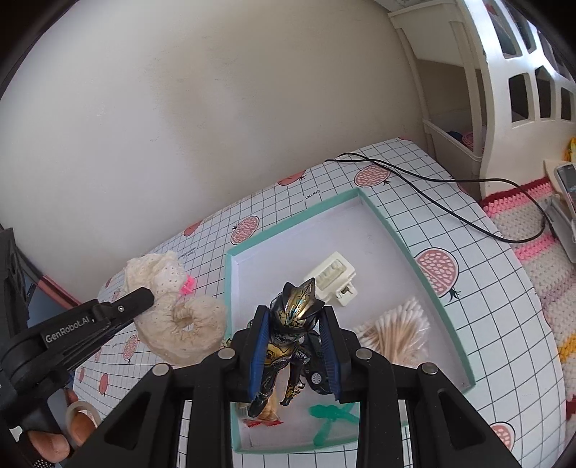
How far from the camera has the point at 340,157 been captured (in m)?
0.433

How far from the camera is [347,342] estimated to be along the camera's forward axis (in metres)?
0.085

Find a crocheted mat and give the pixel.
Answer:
(533, 230)

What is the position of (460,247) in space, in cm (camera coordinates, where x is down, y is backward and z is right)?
(-0.8, -20.7, 20.0)

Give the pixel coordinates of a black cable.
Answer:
(432,191)

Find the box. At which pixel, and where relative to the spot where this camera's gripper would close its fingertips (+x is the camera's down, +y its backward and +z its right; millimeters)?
[382, 220], offset (-78, -128, 110)

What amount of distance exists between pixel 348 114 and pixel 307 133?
10.2cm

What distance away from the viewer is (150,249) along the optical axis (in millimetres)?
688

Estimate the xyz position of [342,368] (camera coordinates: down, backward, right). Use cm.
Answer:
(4.1, -7.0, 1.8)

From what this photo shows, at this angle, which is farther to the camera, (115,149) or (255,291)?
(115,149)

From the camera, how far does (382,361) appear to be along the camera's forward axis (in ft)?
0.233

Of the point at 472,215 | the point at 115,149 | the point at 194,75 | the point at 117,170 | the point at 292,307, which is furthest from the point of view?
the point at 117,170

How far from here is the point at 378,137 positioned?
445 mm

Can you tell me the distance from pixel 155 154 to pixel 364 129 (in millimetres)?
520

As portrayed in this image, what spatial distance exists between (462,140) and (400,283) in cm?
39.5

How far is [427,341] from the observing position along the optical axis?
0.557ft

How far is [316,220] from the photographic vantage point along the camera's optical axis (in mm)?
329

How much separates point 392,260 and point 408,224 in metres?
0.064

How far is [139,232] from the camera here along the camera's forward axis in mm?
630

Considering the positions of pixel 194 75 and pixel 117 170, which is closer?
pixel 194 75
